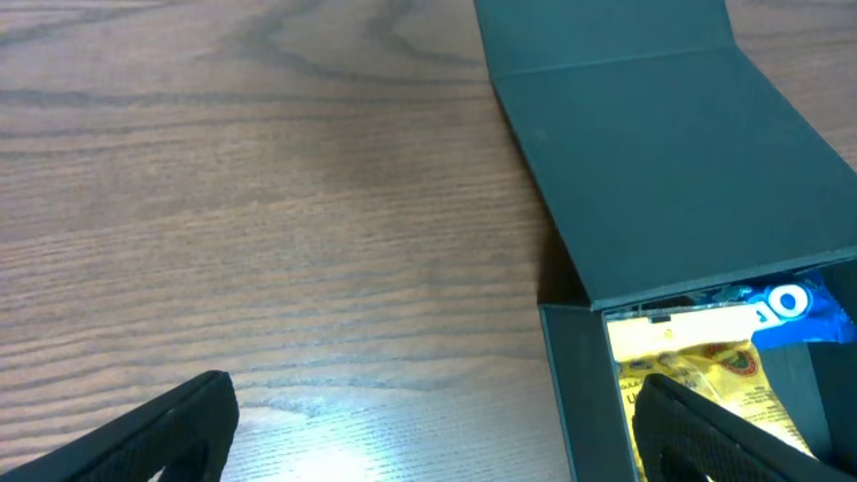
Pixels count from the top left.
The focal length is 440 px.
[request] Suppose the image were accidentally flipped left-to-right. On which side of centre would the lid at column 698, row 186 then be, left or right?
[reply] Left.
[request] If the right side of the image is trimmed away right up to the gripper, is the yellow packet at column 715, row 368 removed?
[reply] Yes.
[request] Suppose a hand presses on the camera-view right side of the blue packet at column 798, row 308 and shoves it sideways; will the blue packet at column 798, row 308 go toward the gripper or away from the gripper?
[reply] Toward the gripper.
